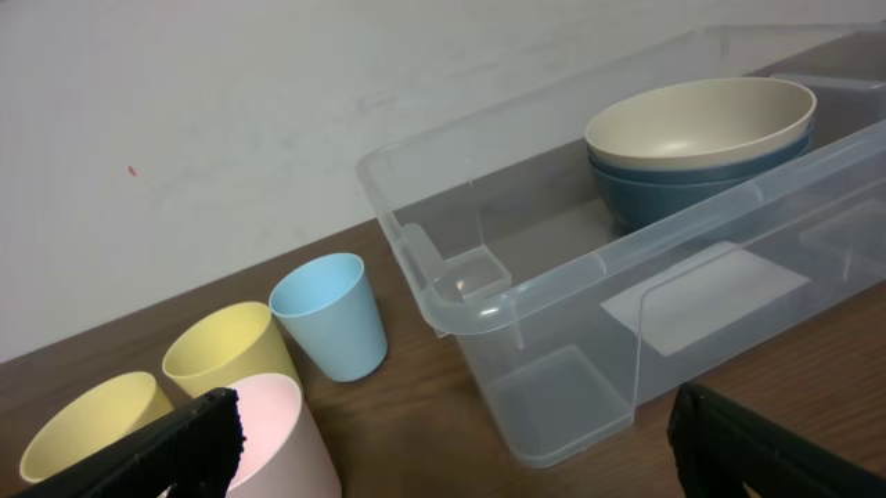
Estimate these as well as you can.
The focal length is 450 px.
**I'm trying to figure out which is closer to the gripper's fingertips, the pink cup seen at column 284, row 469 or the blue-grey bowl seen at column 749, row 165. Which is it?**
pink cup

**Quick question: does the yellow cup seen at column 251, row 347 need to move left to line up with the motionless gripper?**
Nope

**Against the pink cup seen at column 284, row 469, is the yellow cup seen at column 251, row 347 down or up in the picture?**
up

